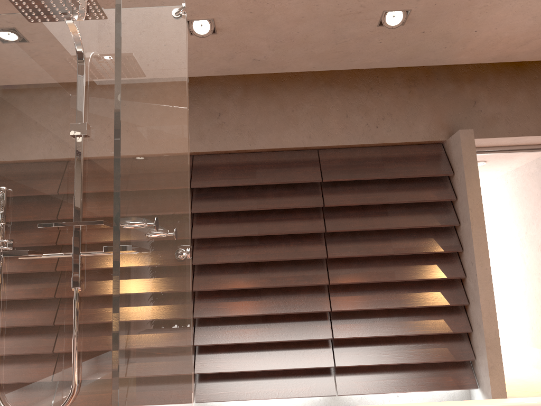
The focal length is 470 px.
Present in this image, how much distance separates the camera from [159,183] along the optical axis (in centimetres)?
139

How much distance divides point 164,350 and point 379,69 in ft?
9.93

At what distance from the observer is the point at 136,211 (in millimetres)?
1138

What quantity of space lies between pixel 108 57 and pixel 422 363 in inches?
112

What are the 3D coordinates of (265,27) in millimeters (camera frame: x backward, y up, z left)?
(-2828, 1060, 30)

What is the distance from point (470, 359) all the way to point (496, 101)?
1.96m

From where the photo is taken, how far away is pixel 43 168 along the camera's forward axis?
194cm

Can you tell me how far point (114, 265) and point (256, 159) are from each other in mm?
2697

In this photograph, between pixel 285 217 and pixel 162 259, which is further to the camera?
pixel 285 217

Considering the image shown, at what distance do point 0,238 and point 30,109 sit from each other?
0.55m

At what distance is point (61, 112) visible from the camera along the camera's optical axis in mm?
1982

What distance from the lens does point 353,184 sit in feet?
11.7

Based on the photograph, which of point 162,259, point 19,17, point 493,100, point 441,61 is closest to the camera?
point 162,259

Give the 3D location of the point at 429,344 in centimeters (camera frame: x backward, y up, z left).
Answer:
(-334, -101, -113)

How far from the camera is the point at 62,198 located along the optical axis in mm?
1919

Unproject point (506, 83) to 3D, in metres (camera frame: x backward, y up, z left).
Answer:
(-3.69, 0.94, -1.86)

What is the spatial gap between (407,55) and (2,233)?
2.72 meters

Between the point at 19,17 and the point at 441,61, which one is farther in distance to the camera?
the point at 441,61

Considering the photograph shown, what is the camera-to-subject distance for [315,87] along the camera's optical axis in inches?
145

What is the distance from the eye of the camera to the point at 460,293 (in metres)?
3.38

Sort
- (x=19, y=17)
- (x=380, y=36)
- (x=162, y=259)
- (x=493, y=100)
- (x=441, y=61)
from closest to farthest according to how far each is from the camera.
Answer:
(x=162, y=259) → (x=19, y=17) → (x=380, y=36) → (x=441, y=61) → (x=493, y=100)

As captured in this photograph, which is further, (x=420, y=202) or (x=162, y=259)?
(x=420, y=202)

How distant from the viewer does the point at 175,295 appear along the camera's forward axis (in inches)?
60.9
